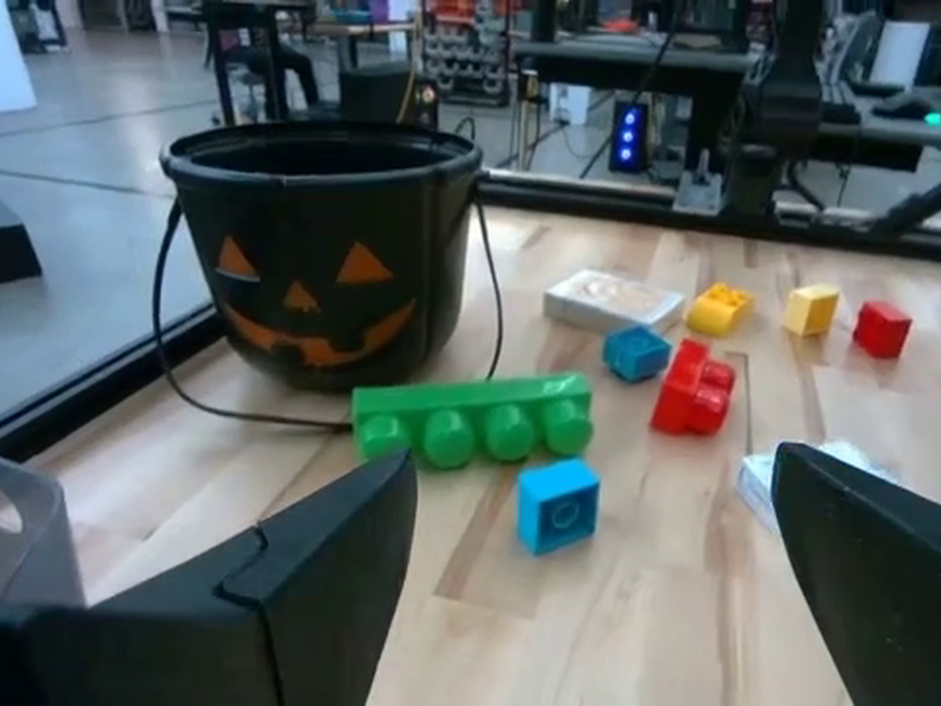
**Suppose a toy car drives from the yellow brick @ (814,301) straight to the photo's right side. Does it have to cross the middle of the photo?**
no

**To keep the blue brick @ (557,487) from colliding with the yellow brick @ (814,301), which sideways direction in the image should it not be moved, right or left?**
right

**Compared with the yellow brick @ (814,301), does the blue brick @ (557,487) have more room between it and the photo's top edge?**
yes

